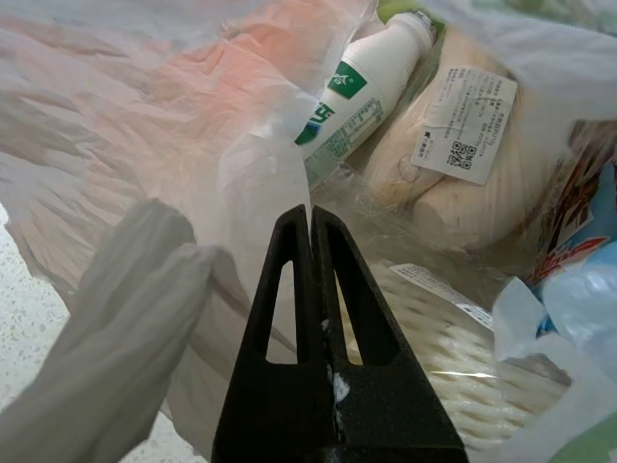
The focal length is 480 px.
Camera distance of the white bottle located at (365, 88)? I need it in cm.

About 27.6 cm.

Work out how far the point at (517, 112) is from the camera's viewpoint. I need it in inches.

About 10.5 in.

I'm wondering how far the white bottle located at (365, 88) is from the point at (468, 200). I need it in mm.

About 84 mm.

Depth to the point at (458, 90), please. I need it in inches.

About 10.6 in.

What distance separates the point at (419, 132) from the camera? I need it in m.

About 0.266 m.

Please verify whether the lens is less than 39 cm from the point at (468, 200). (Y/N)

Y.

